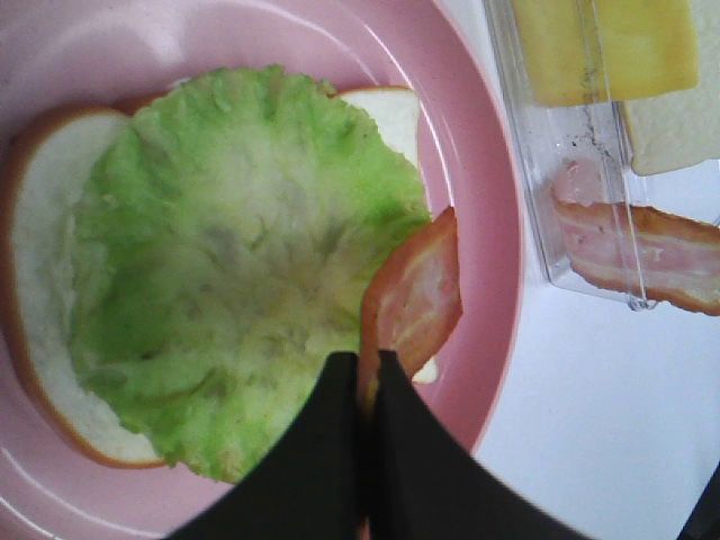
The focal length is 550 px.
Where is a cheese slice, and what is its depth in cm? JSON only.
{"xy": [591, 51], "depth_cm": 22.6}
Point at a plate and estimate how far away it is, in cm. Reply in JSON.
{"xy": [79, 50], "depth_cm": 14.3}
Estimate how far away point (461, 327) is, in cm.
22.9
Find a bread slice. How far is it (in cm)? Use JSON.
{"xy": [46, 171], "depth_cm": 12.7}
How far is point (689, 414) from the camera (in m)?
0.42
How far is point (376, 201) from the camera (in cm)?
17.7
